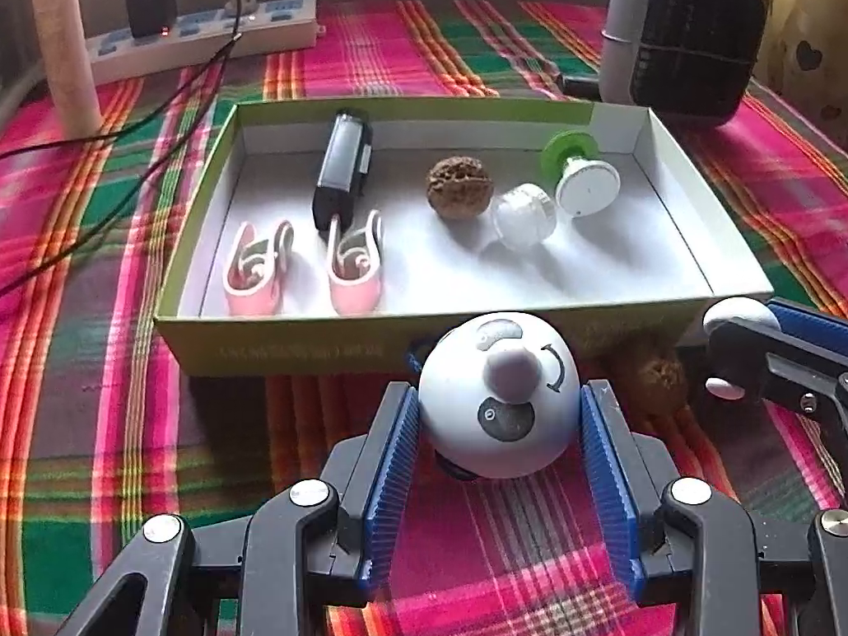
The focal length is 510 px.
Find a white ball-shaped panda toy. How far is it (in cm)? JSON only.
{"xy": [499, 384], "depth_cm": 11.1}
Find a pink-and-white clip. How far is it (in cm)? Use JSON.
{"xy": [357, 254], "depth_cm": 20.3}
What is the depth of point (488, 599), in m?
0.131
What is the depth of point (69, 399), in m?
0.145
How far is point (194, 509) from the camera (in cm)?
13.2
